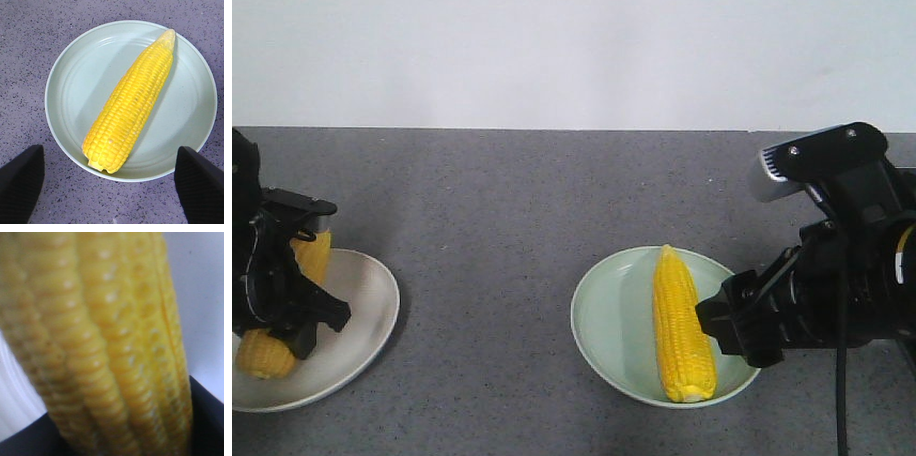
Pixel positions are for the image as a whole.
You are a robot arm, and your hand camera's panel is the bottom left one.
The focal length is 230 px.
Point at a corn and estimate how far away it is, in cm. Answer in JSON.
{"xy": [107, 348], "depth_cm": 5.7}
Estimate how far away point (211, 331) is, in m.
0.119
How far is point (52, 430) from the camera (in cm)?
7.3
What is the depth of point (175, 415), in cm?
7.4
